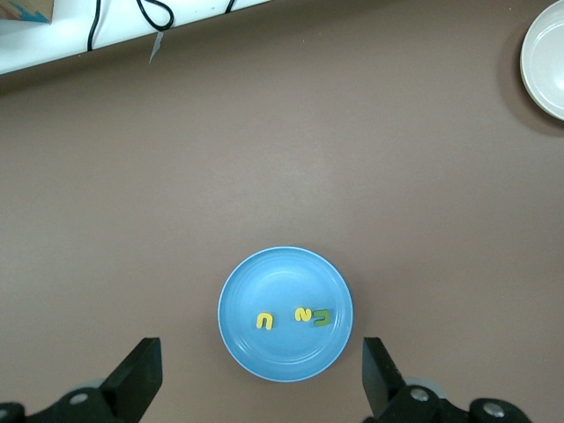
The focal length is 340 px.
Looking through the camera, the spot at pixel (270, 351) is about 51.1 centimetres away.
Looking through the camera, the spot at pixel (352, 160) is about 52.7 centimetres away.
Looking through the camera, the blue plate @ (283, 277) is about 51.8 centimetres away.
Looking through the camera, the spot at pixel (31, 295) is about 53.0 centimetres away.
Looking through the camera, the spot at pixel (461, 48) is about 53.0 centimetres away.
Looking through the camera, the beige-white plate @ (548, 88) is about 52.1 centimetres away.
